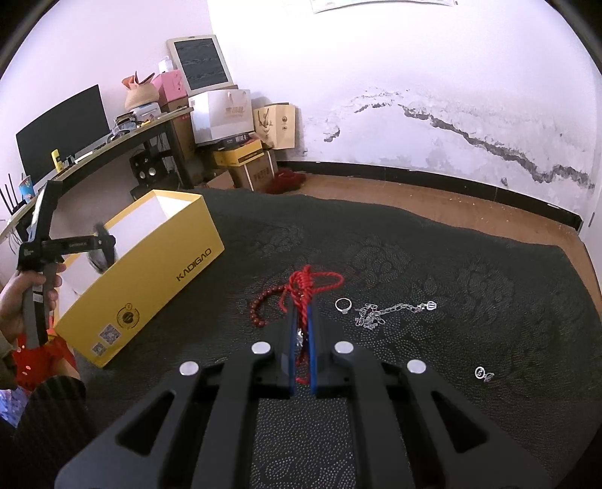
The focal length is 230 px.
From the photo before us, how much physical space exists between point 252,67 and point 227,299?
1.844 meters

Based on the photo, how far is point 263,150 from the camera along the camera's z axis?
58.73 inches

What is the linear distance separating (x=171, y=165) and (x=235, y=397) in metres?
1.457

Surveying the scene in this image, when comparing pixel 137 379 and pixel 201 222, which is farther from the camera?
pixel 201 222

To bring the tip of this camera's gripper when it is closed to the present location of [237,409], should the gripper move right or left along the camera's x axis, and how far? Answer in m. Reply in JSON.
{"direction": "left", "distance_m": 0.019}

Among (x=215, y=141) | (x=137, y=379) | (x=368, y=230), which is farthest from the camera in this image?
(x=215, y=141)

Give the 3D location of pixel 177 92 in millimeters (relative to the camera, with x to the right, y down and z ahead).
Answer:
(-839, -1035, 1123)

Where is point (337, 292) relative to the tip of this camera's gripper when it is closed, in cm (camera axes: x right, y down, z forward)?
(4.2, 1.9, 15.0)

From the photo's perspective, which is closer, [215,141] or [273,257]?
[273,257]

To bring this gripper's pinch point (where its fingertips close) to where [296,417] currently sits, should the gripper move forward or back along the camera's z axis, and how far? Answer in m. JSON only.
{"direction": "forward", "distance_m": 0.039}

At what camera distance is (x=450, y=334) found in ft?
0.651

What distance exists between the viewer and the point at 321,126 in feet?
4.829

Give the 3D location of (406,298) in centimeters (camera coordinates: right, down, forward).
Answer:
(12.3, 6.0, 25.0)

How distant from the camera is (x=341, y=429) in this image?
0.153m

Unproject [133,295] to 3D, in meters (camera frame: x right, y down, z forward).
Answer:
(-0.232, 0.066, 0.251)

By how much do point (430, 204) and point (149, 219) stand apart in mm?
1326

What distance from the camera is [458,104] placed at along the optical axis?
2.969ft

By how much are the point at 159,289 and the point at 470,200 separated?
1.560 meters

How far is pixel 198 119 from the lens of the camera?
1216mm

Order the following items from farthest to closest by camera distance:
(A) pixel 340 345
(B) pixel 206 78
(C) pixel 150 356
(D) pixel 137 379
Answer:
1. (B) pixel 206 78
2. (C) pixel 150 356
3. (D) pixel 137 379
4. (A) pixel 340 345

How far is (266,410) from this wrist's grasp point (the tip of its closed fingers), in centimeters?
13.1

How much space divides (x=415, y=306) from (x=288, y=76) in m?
1.692

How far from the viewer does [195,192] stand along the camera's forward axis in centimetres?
67.9

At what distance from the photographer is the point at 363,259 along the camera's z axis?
315 mm

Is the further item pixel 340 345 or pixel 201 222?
pixel 201 222

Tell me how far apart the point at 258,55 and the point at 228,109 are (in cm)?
57.4

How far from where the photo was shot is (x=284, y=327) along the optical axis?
93mm
